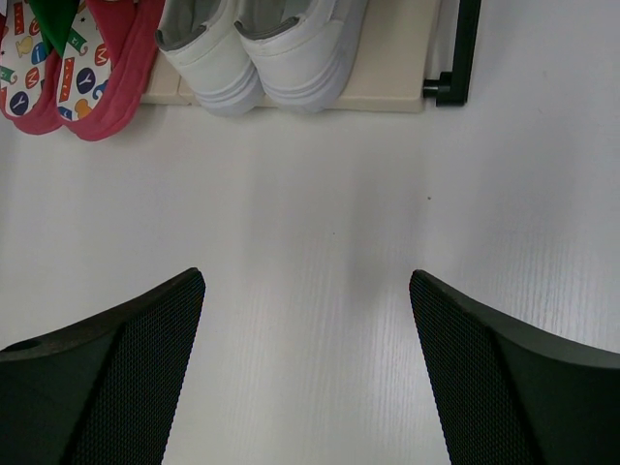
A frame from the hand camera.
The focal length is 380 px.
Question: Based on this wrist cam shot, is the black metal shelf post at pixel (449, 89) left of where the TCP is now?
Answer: No.

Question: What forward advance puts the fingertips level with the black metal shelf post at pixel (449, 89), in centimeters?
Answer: 17.7 cm.

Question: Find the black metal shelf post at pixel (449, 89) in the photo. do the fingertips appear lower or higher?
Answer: Lower.

